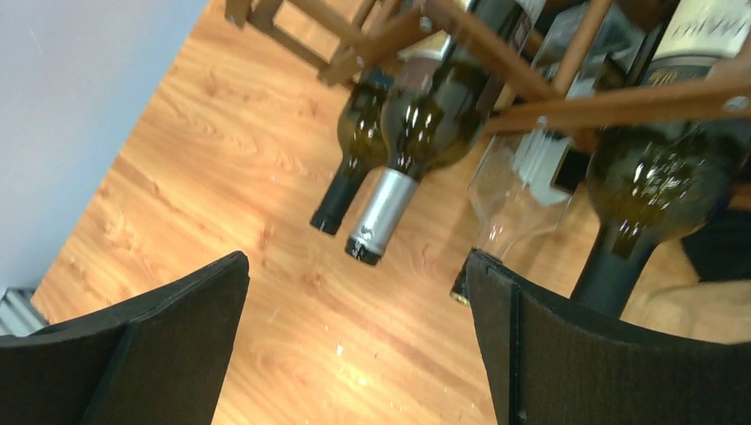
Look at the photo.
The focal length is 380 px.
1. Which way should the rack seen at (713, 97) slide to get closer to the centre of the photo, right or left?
Left
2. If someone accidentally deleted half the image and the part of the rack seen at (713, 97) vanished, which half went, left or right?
Right
